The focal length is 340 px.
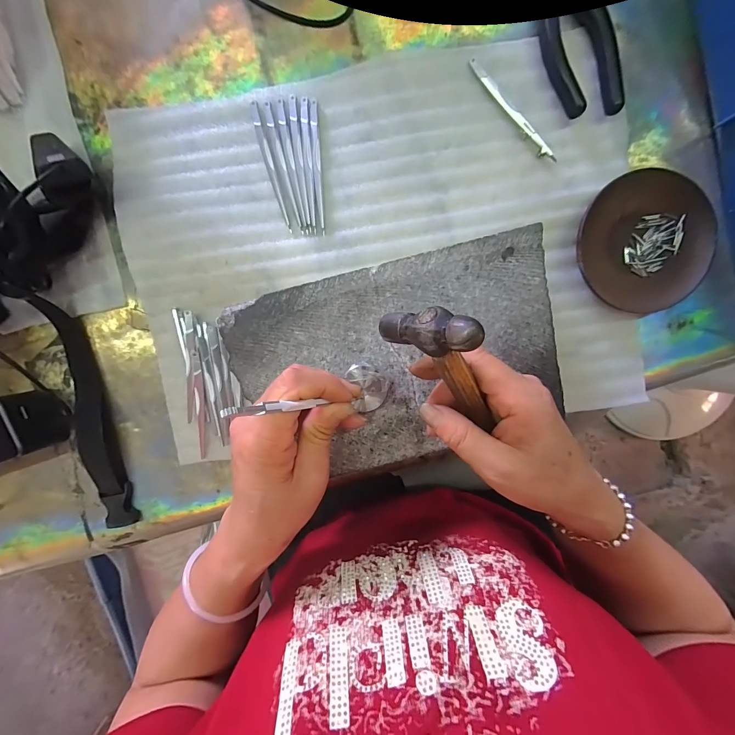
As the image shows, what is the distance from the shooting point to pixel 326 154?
11.38 inches

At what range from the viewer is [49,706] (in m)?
1.004

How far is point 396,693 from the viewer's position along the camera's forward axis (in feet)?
0.564

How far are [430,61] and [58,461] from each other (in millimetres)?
495

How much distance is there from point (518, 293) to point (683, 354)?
20.3cm

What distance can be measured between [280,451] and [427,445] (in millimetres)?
127

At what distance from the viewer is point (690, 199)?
0.289m

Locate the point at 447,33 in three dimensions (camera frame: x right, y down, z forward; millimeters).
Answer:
(67, -278, 281)

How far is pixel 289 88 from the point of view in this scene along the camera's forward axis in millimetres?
284

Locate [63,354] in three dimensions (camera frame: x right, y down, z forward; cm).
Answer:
(-28.5, -1.3, 31.5)

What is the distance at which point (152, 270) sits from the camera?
11.62 inches

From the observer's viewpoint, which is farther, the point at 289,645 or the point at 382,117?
the point at 382,117

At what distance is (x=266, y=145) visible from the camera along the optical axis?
0.287m

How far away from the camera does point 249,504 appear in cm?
19.2

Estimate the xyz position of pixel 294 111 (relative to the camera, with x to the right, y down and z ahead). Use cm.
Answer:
(-6.1, -21.6, 28.4)

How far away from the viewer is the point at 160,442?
0.323 metres

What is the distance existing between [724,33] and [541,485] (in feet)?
1.301

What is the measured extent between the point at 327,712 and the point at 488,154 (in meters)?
0.399

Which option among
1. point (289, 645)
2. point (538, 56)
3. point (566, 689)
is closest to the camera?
point (566, 689)

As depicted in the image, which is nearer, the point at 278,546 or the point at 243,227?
the point at 278,546

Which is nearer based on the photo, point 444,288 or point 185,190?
point 444,288

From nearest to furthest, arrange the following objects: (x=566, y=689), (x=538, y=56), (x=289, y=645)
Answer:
(x=566, y=689), (x=289, y=645), (x=538, y=56)

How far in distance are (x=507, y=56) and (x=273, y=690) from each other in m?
0.477
